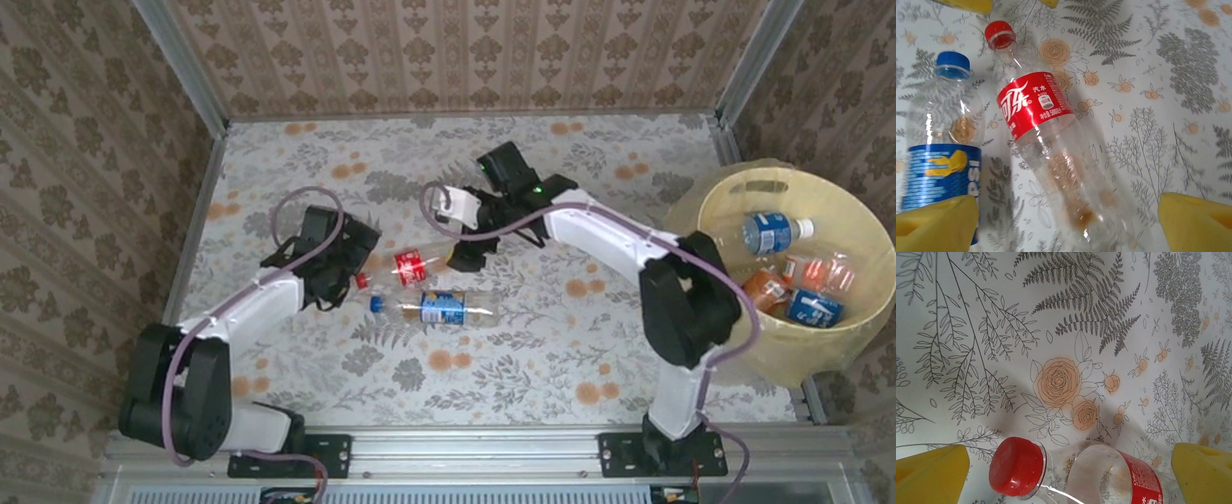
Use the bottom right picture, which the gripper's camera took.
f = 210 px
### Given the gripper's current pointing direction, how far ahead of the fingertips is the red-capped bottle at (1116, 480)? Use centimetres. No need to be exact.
approximately 3cm

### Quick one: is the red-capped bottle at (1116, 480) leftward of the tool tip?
no

